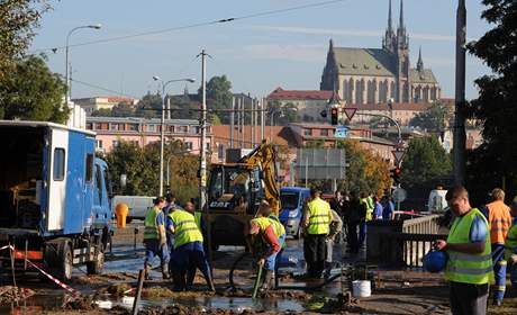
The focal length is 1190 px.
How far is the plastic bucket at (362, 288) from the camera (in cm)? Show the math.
Opposite edges: (352, 289), (371, 289)
Real size ≈ 31.4 cm
Size in pixels = 371 − 352 = 19 px
Depth = focal length × real size / size in pixels = 1190 × 31.4 / 19 = 1966.6 cm
